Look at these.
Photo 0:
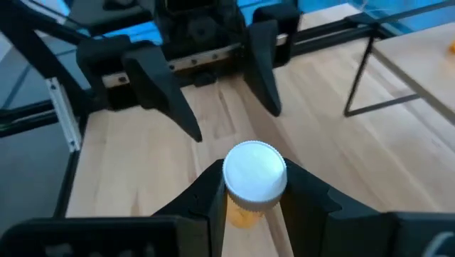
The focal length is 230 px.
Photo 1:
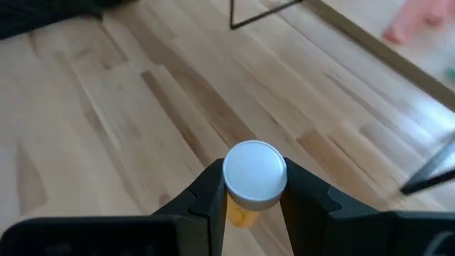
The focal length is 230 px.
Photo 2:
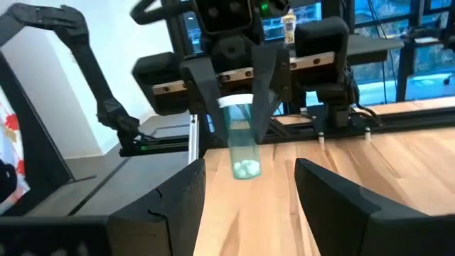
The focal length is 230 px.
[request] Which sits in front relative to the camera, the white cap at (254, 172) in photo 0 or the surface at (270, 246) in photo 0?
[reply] white cap at (254, 172) in photo 0
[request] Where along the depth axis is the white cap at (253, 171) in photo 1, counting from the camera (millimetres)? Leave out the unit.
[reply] 91
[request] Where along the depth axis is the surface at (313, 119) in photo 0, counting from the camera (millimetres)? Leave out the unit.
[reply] 438
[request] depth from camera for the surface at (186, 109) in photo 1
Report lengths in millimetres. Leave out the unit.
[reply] 362
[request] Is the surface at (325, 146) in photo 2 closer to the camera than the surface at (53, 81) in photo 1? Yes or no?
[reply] No
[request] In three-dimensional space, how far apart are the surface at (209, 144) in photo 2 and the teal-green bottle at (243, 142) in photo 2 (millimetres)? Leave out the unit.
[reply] 510
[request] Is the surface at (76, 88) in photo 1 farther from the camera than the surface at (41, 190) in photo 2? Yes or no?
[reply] No
